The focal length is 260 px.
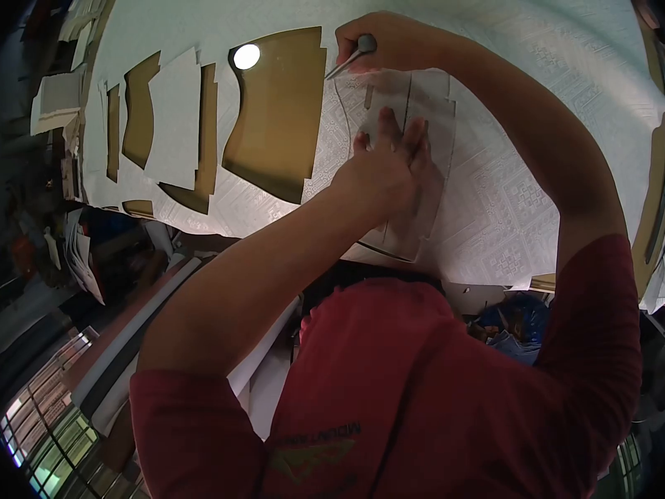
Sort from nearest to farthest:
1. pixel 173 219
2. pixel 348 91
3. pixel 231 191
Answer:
pixel 348 91 → pixel 231 191 → pixel 173 219

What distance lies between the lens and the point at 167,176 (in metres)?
0.431

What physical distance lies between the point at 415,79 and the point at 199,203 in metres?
0.421

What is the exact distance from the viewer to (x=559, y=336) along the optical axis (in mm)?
161

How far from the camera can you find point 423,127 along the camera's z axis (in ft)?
0.959

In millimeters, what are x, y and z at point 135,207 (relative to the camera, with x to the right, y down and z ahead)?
(-499, -102, 498)

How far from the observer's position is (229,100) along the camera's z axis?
0.345 metres

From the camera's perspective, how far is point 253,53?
1484 mm

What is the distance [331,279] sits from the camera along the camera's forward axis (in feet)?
1.783

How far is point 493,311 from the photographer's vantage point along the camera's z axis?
4.179ft

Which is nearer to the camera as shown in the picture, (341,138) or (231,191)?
(341,138)

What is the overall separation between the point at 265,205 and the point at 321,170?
0.362ft

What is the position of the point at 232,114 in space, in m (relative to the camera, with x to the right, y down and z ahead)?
(-0.167, -0.221, 0.354)

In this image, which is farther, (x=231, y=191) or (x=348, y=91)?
(x=231, y=191)

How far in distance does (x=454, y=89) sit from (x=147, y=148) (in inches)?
23.17

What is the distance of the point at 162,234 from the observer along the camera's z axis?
5.752 feet

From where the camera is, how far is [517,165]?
28.2 centimetres

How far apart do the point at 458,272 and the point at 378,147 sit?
0.232 metres

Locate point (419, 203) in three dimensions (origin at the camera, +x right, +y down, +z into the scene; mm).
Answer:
(122, -65, 341)

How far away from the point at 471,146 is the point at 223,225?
431 mm

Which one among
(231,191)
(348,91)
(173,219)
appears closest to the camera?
(348,91)

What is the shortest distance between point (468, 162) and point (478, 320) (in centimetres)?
134.9
